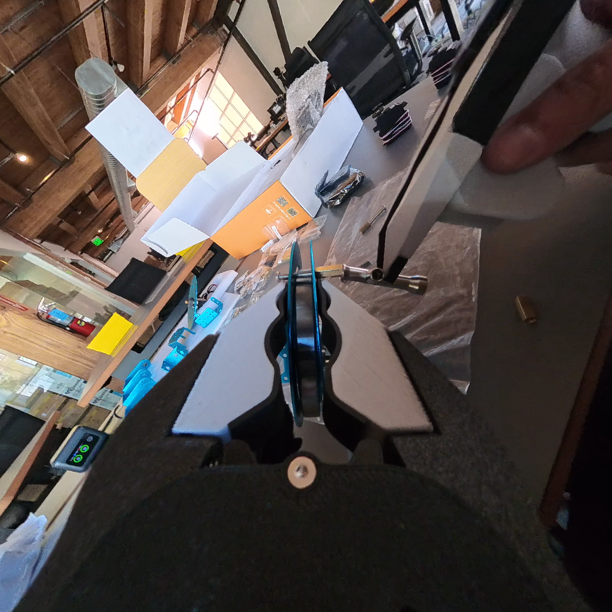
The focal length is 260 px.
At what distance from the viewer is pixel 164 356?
592mm

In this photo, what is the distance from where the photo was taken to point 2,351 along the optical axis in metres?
3.028

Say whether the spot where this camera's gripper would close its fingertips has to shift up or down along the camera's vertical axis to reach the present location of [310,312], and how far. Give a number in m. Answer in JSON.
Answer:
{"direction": "down", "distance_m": 0.018}

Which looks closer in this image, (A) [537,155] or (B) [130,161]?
(A) [537,155]

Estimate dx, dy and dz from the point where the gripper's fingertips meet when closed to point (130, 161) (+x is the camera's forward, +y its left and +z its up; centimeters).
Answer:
(95.3, 75.7, 60.9)

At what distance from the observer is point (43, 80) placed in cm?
374.3

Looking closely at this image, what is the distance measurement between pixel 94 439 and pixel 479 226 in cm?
73.7

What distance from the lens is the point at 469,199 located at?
11.2 centimetres

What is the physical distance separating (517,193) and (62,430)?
2472 millimetres

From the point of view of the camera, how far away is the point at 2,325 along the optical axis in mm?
1879

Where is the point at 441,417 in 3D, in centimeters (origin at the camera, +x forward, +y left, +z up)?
(6.6, -3.5, -2.9)

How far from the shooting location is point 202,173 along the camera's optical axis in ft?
2.979

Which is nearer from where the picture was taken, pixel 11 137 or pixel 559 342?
pixel 559 342

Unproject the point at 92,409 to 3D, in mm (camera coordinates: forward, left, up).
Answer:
(3506, 2910, -1408)

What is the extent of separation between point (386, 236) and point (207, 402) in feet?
0.354

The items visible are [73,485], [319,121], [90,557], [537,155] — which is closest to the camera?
[90,557]

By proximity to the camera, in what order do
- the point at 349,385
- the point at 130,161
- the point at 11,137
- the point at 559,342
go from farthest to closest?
1. the point at 11,137
2. the point at 130,161
3. the point at 559,342
4. the point at 349,385

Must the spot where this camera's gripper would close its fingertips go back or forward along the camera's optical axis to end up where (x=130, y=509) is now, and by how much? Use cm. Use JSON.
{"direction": "back", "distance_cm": 10.3}

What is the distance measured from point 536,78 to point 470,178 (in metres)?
0.036

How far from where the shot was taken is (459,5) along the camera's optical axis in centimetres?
288.8

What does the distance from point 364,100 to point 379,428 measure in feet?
8.367

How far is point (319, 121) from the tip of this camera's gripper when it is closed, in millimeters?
475

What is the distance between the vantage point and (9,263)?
4057mm

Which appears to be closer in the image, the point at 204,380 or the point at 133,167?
the point at 204,380

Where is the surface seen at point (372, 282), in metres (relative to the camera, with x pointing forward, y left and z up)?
(0.137, -0.036, 0.013)

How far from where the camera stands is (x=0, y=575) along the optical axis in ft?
1.247

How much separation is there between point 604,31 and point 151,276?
256.1cm
